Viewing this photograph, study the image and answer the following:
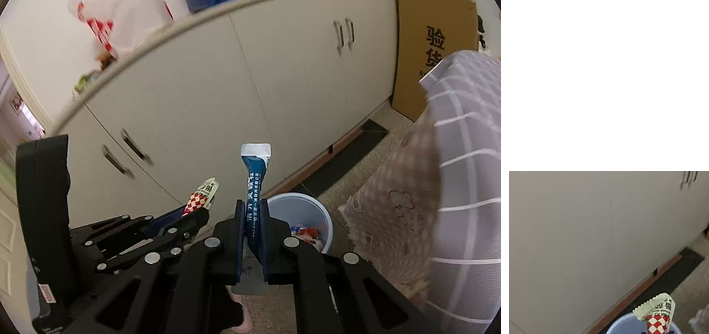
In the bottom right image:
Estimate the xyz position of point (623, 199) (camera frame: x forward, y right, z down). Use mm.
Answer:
(469, 32, -149)

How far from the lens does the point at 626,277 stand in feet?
2.333

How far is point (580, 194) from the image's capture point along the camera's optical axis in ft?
1.224

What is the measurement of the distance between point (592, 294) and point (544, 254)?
0.911 ft

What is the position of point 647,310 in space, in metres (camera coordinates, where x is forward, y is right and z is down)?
(0.133, 0.031, 0.047)

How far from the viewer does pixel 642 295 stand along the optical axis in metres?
0.856

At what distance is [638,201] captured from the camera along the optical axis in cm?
51.5

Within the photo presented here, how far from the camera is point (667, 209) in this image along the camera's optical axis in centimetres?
64.8

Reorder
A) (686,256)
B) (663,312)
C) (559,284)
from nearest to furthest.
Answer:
(663,312) < (559,284) < (686,256)

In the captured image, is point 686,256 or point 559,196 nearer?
point 559,196

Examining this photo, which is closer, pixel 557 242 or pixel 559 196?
pixel 559 196

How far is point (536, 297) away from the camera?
1.379 feet

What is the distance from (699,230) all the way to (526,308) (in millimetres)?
1079

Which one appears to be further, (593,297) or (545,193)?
(593,297)

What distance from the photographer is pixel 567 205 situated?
366 mm

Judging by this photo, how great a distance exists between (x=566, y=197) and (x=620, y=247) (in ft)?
0.913

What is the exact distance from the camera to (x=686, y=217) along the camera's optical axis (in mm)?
807

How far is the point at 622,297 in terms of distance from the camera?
31.92 inches

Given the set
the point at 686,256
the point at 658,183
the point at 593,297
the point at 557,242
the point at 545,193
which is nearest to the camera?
the point at 545,193

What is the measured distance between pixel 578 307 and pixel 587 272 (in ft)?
0.449

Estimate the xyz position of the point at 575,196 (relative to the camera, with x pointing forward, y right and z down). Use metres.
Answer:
(0.368, -0.078, -0.125)

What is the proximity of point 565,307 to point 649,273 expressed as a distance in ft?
1.577

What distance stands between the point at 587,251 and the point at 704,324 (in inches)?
14.65
